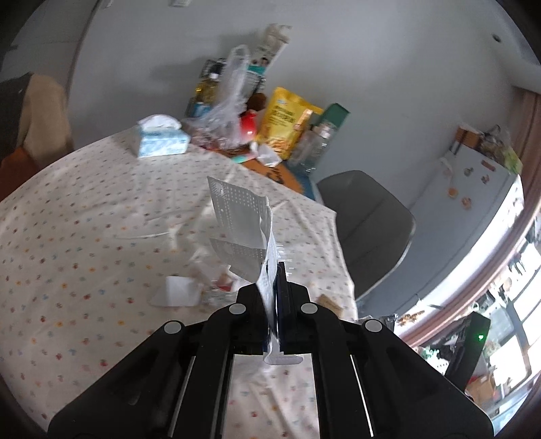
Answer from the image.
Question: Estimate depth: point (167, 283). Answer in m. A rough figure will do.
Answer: 0.21 m.

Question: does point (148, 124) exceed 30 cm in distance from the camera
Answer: Yes.

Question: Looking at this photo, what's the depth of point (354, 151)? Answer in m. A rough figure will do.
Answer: 1.01 m.

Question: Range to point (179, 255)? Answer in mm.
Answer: 273 mm.

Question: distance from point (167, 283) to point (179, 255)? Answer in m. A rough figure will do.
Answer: 0.07 m.

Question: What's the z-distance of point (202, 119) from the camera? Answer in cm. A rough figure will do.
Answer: 61 cm.

